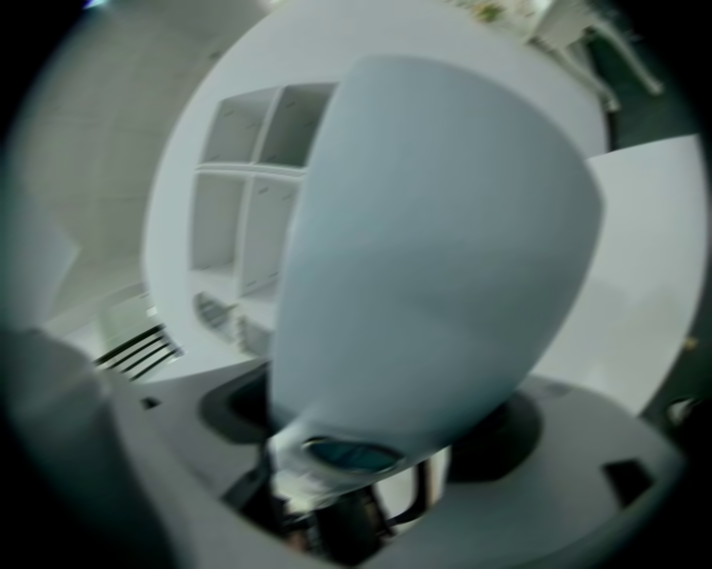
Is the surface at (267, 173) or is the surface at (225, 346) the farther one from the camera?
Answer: The surface at (225, 346)
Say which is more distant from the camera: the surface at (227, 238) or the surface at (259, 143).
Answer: The surface at (227, 238)
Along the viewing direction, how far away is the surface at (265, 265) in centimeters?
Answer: 59.7 cm
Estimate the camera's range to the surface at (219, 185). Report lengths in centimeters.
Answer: 53.4 cm
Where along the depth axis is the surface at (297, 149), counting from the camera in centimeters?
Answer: 50.0 cm
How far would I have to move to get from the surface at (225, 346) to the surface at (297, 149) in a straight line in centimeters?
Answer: 84.9 cm
